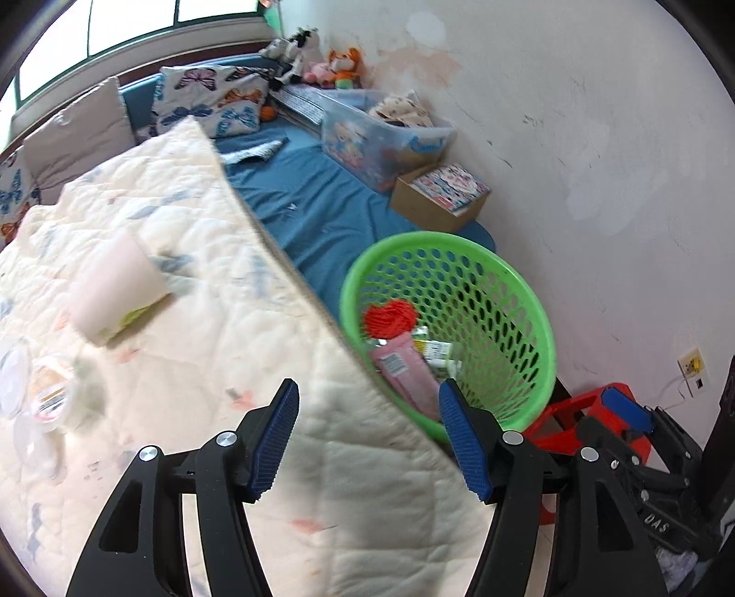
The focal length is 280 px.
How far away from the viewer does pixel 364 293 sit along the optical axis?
0.338 m

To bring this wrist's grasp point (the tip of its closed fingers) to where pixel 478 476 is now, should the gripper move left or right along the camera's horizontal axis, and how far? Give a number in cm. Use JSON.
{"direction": "right", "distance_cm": 3.3}

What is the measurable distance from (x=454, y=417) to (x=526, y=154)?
0.880m

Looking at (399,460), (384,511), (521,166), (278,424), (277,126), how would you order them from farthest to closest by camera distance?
1. (277,126)
2. (521,166)
3. (399,460)
4. (384,511)
5. (278,424)

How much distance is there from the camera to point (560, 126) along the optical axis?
52.1 cm

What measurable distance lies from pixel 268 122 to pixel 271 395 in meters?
1.411

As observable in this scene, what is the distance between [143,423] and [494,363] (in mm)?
439

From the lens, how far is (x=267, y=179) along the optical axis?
80.8 cm

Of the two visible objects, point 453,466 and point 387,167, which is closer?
point 453,466

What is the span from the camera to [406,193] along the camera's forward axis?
75.2cm

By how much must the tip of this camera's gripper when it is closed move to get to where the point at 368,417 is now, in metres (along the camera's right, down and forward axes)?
(0.001, 0.038, 0.056)

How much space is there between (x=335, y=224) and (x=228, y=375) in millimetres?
628

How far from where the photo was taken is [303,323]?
0.711 ft

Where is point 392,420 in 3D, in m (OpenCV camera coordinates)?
(0.019, 0.076, 0.189)

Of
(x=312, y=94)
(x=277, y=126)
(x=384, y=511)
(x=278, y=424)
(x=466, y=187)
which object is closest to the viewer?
(x=278, y=424)

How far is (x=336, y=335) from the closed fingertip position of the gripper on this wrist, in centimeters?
9.4

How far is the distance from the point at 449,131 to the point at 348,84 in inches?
22.71

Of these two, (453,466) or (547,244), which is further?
(547,244)

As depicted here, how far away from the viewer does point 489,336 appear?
41.5 cm

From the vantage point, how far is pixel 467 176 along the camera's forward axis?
2.741ft

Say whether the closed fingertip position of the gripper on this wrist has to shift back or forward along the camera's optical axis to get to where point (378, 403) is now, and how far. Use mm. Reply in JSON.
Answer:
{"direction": "forward", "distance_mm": 63}

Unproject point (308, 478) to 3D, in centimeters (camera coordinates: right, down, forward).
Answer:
(-3.7, 10.6, 15.6)

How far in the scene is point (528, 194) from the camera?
71.7 centimetres

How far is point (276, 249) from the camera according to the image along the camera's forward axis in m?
0.266

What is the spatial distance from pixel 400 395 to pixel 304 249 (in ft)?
1.551

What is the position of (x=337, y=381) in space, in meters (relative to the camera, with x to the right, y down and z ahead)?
(-0.020, 0.049, 0.197)

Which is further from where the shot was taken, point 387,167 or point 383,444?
point 387,167
